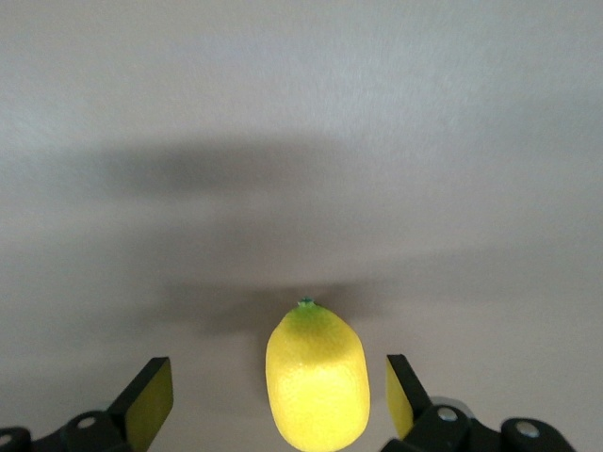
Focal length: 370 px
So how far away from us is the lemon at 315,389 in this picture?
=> 18.9 centimeters
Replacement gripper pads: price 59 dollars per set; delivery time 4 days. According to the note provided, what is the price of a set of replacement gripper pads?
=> The price is 59 dollars per set.
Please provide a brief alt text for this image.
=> Lemon between two robotic gripper fingers
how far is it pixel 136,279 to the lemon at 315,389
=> 13.0 centimeters
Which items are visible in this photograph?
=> A yellow lemon and two black gripper fingers with yellow pads are visible against a plain grey surface.
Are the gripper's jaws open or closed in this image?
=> Open
